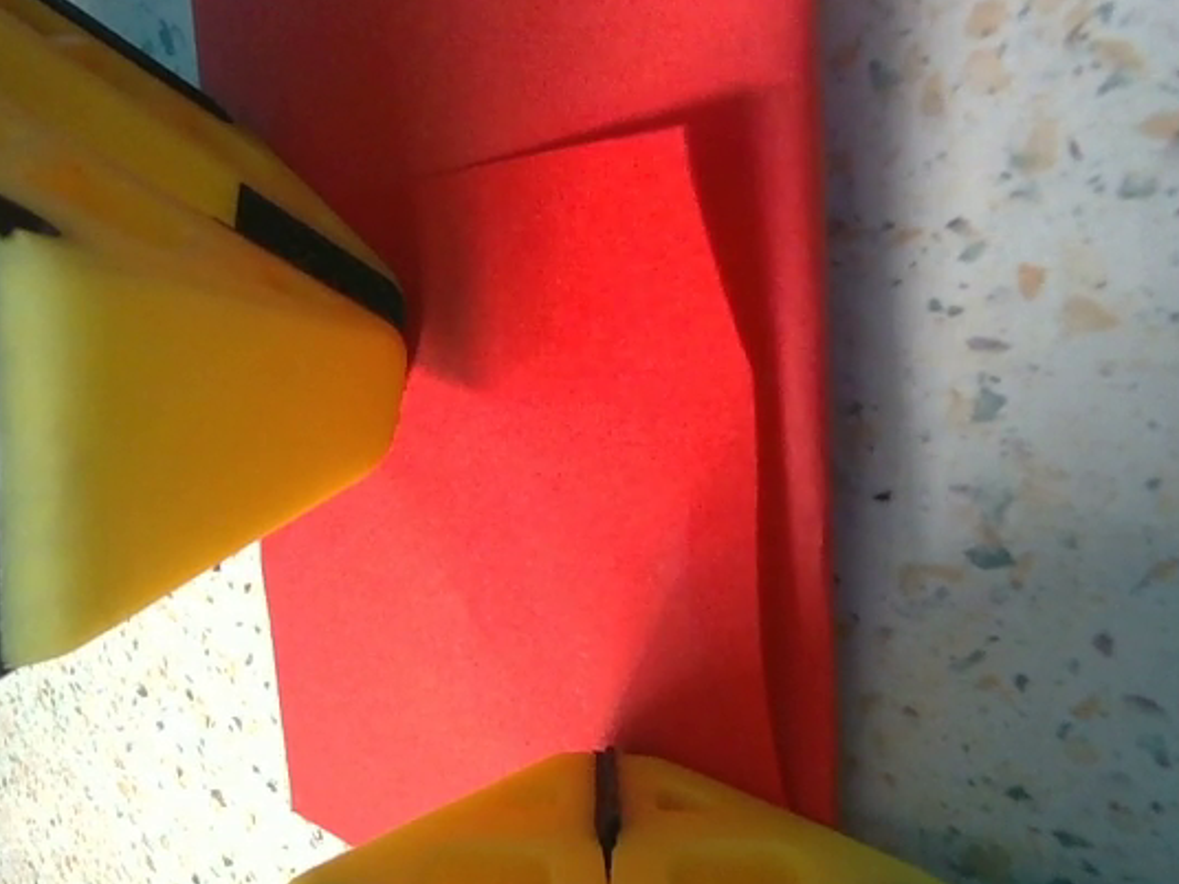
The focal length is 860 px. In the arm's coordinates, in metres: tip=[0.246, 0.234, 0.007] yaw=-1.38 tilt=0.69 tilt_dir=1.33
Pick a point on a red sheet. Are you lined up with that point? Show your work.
Red sheet: pixel (579, 559)
Going straight down, the gripper lands at: (624, 792)
Offset right in the picture: about -0.004 m
Offset up in the picture: about 0.027 m
Picture right, in the arm's axes = (cos(yaw), sin(yaw)) = (cos(-1.38), sin(-1.38)) = (0.190, -0.982)
Picture up, in the arm's axes = (-sin(yaw), cos(yaw)) = (0.982, 0.190)
Move = offset right * picture right + offset up * picture up = -0.004 * (0.190, -0.982) + 0.027 * (0.982, 0.190) = (0.026, 0.009) m
Target = tip + move = (0.246, 0.234) + (0.026, 0.009) = (0.272, 0.243) m
Distance to move = sqrt(0.026^2 + 0.009^2) = 0.028 m
Lined up (within 0.02 m)? 0.028 >= 0.02, so no
